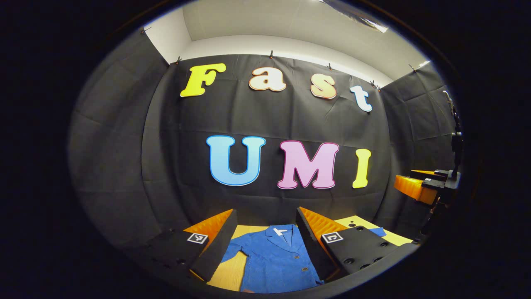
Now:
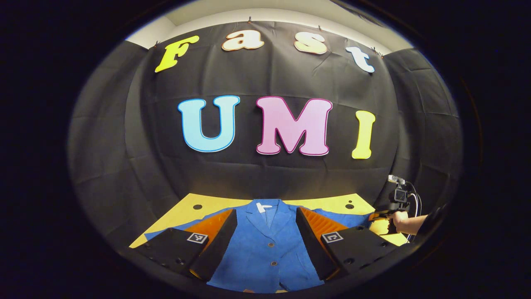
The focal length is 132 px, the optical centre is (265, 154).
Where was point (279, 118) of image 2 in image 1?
[298, 159]
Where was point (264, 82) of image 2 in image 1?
[286, 126]
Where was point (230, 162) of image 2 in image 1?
[253, 195]
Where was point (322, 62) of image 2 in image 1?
[332, 107]
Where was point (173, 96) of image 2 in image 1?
[201, 128]
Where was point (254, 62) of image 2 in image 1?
[278, 105]
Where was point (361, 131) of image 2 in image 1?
[360, 165]
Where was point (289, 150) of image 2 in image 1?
[304, 185]
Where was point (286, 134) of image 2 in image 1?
[303, 172]
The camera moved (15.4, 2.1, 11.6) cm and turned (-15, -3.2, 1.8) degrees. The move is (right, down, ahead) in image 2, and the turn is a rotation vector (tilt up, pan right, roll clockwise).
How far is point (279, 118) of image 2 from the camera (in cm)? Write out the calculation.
Same point in image 1: (298, 159)
Lens distortion: too large to triangulate
Depth by eye: about 57.0 cm
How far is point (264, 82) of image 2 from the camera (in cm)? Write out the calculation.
Same point in image 1: (286, 126)
Lens distortion: too large to triangulate
Depth by eye: about 52.1 cm
